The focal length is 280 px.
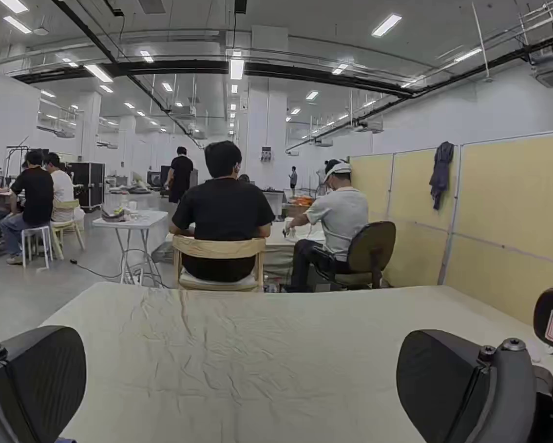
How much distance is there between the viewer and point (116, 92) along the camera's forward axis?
6712 millimetres

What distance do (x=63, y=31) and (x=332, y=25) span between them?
735.4 centimetres

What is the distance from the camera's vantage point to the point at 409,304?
1.269 meters

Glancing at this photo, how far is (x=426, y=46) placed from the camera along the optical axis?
243.18 inches

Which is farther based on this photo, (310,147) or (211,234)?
(310,147)

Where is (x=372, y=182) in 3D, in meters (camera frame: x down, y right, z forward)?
(-0.440, 1.149, 3.171)

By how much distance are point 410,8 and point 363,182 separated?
493.0cm

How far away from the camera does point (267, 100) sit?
674.5 cm

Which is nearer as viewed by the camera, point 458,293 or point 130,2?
point 458,293

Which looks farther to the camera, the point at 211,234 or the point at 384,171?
the point at 384,171

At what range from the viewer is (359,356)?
862 millimetres

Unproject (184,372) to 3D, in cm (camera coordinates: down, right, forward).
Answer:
(45.2, -25.6, 71.5)

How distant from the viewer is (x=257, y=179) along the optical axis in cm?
686.8

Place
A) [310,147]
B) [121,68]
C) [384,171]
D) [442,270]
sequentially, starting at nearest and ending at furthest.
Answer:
1. [442,270]
2. [384,171]
3. [121,68]
4. [310,147]

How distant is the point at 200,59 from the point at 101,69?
2435 mm

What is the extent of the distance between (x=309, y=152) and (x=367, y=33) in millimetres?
3849

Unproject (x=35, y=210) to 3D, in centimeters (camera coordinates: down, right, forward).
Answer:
(-4.6, -246.6, 213.2)

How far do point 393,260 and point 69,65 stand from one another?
8.130 metres

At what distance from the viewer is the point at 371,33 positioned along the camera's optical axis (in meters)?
6.143

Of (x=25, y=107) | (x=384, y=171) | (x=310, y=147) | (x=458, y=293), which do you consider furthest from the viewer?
(x=310, y=147)

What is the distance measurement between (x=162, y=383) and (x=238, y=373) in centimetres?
22.3

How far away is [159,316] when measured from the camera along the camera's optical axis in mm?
999

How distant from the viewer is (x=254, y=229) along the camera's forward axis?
5.089 feet
